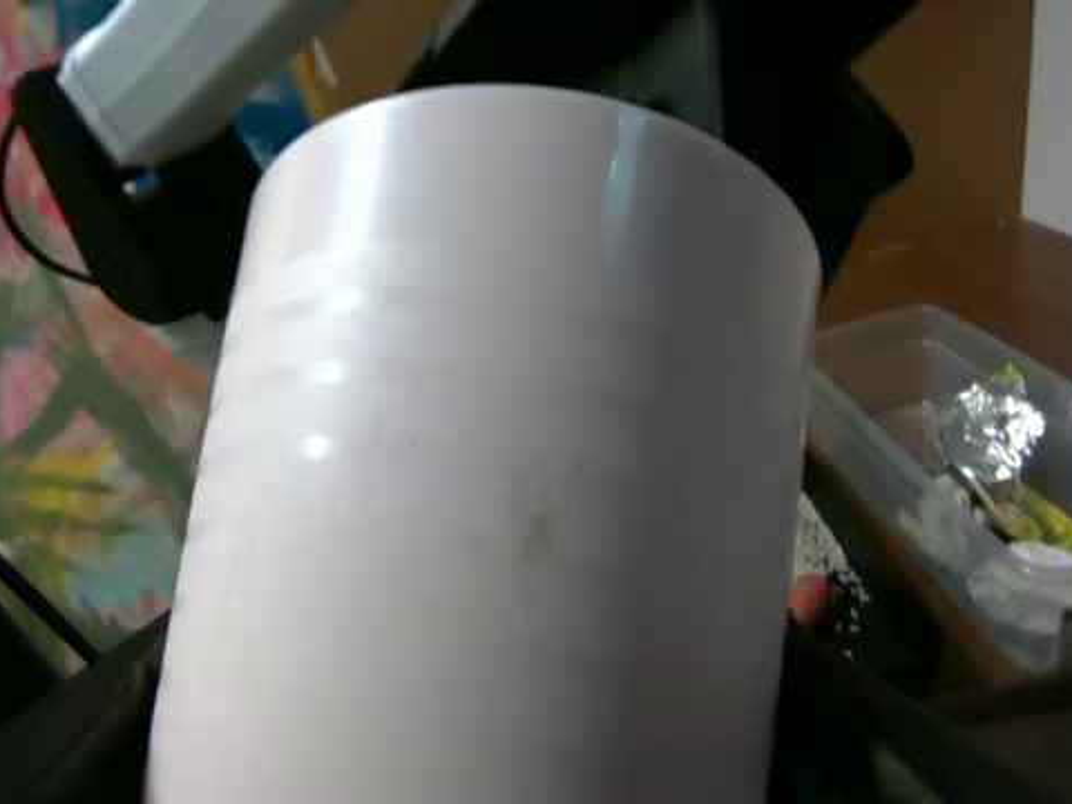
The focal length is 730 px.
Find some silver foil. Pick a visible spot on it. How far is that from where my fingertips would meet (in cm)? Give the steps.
Where the fingertips would meet: pixel (449, 664), depth ~ 9.5 cm
Silver foil: pixel (990, 420), depth ~ 53.6 cm
Forward = object depth - fingertip depth = 53.6 - 9.5 = 44.1 cm
Right of the fingertips ~ 40.3 cm
Down from the fingertips ~ -1.8 cm
Total distance = sqrt(forward**2 + right**2 + down**2) = sqrt(44.1**2 + 40.3**2 + (-1.8)**2) = 59.8 cm
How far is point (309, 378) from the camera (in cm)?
6.3
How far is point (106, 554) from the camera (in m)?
1.292
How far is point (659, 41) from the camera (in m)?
0.129
